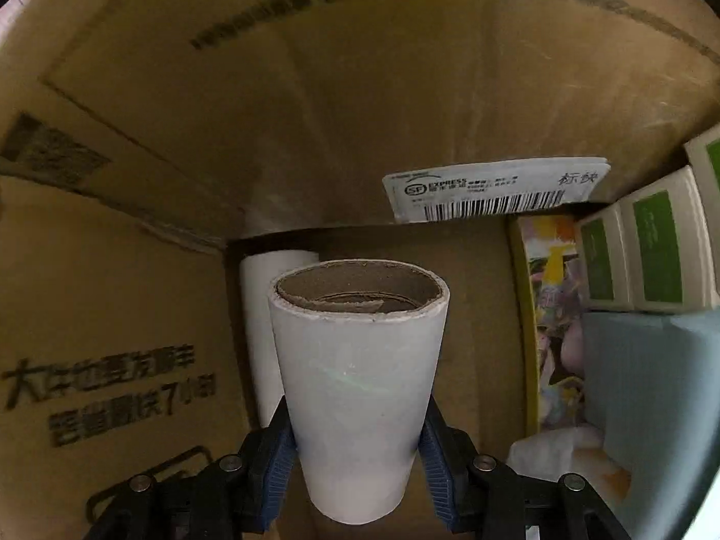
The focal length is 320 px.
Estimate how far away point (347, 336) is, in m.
0.068
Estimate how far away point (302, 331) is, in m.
0.071
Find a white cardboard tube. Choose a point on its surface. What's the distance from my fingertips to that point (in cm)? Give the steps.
Where the fingertips would meet: pixel (351, 405), depth ≈ 12.9 cm
White cardboard tube: pixel (356, 372), depth ≈ 7.1 cm
Forward = object depth - fingertip depth = 7.1 - 12.9 = -5.8 cm
Right of the fingertips ≈ 0.1 cm
Down from the fingertips ≈ -2.4 cm
Total distance = √(forward² + right² + down²) = √((-5.8)² + 0.1² + (-2.4)²) = 6.3 cm
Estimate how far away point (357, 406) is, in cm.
7.5
